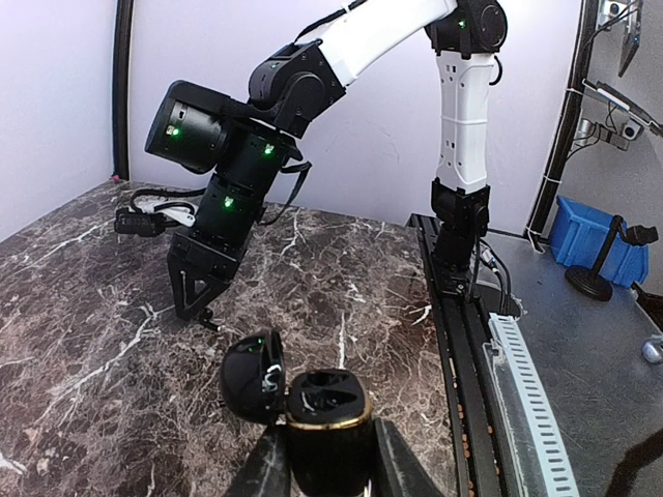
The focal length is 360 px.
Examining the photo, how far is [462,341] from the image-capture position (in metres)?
0.405

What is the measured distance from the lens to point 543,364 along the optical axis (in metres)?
0.368

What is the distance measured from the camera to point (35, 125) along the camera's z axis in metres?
0.491

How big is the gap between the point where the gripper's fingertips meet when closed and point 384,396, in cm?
25.0

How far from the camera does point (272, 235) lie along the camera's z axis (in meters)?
0.584

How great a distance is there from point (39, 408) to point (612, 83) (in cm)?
110.3

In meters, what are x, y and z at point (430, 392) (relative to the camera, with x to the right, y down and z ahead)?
(0.108, 0.144, 0.328)

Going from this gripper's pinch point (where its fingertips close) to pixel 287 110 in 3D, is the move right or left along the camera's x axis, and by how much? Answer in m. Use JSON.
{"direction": "left", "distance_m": 0.031}

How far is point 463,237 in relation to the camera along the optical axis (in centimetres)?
50.9

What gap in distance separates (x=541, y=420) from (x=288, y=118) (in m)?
0.383

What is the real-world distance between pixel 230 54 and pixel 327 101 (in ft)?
1.679

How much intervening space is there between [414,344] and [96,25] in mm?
869

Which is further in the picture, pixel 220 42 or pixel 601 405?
pixel 220 42

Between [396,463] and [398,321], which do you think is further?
[398,321]

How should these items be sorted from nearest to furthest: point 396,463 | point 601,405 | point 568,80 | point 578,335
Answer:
point 396,463
point 601,405
point 578,335
point 568,80

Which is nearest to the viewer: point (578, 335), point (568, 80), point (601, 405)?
point (601, 405)

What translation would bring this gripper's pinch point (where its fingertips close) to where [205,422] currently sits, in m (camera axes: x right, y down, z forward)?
(-0.102, 0.092, 0.174)

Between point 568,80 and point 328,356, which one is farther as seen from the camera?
point 568,80

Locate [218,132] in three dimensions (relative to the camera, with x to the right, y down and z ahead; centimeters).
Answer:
(-8.5, -9.6, 27.0)

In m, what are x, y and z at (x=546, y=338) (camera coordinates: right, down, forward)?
(0.312, 0.122, 0.418)

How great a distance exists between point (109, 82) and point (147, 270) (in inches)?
21.72

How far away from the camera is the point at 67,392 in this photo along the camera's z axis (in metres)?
0.253

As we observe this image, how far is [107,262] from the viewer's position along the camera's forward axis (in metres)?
0.445

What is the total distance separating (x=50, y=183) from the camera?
1.872ft

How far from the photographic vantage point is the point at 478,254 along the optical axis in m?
0.510

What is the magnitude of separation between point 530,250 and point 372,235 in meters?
0.367

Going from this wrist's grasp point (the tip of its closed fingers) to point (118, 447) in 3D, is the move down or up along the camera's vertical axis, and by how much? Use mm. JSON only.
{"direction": "down", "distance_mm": 106}
